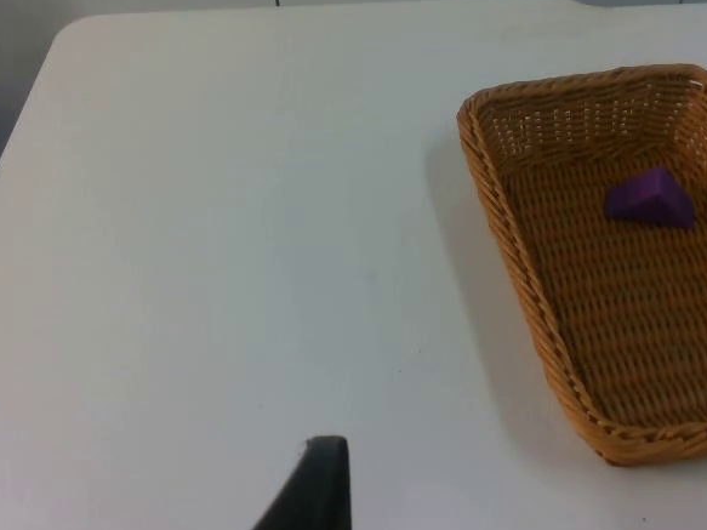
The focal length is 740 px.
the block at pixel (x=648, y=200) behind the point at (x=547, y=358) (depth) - 10.8cm
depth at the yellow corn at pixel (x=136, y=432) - can't see any yellow corn
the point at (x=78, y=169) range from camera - 61.7cm
